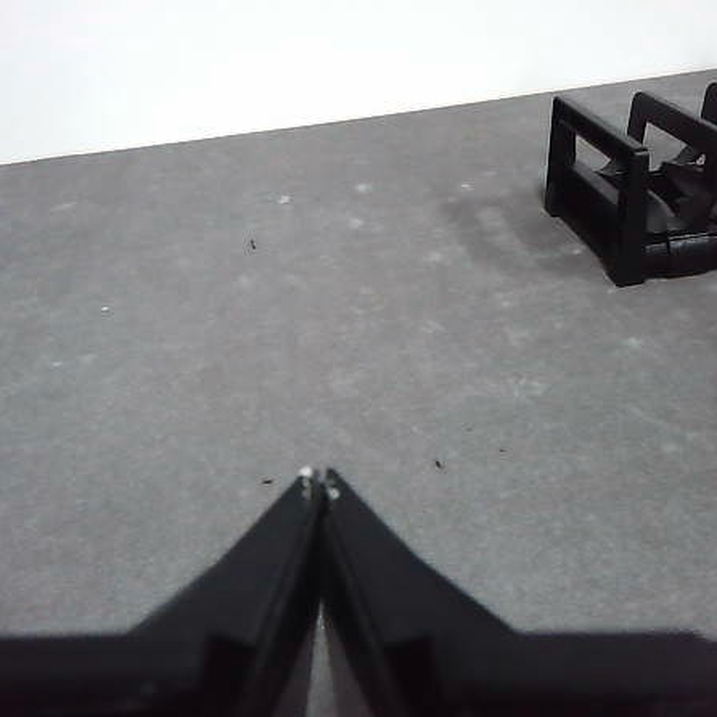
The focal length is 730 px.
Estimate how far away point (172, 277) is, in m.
0.492
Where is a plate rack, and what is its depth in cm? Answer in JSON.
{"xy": [667, 184], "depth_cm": 48.4}
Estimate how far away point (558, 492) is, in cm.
29.4
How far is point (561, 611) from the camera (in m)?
0.249
